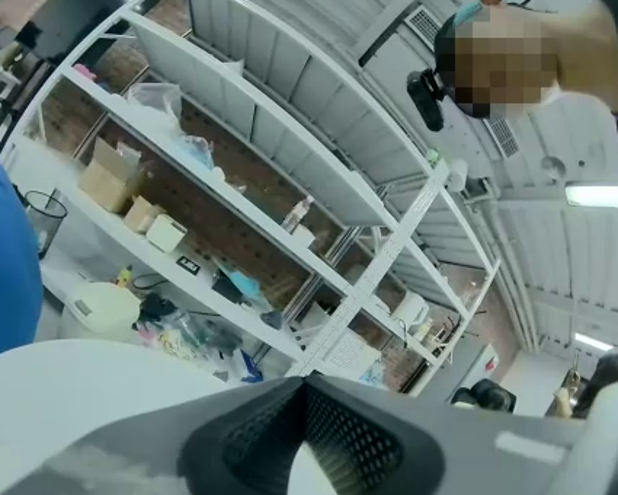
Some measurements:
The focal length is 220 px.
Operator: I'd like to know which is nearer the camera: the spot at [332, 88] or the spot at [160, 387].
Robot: the spot at [160, 387]
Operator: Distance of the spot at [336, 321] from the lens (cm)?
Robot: 105.5 centimeters
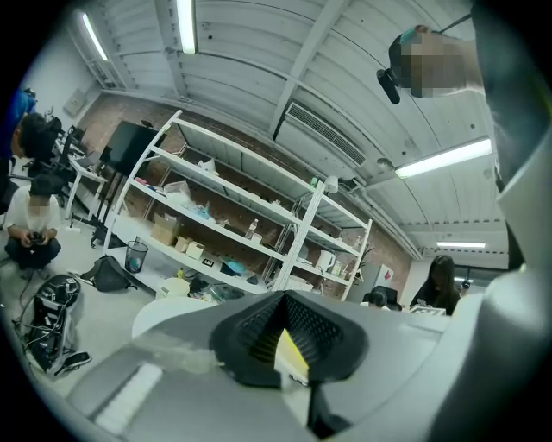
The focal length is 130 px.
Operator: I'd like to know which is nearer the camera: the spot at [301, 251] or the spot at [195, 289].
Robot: the spot at [195, 289]
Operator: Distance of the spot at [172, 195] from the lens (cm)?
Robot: 108.4 centimeters
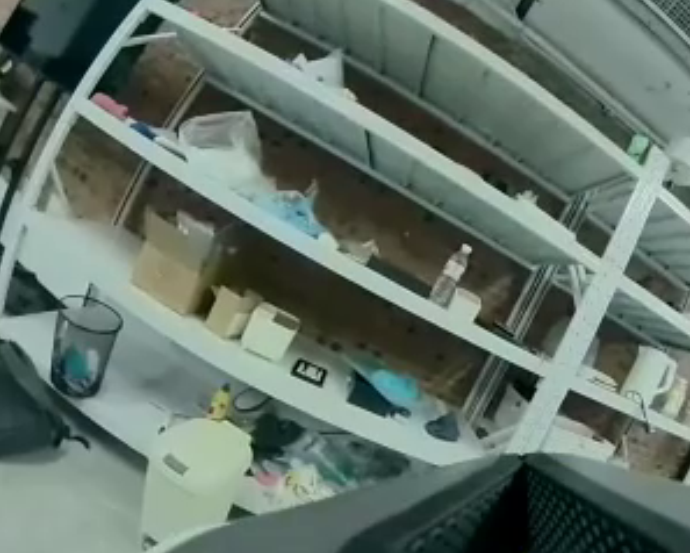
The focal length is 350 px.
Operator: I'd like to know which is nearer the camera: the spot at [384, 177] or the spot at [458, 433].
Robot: the spot at [458, 433]
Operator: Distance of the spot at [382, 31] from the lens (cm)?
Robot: 125.7 centimeters
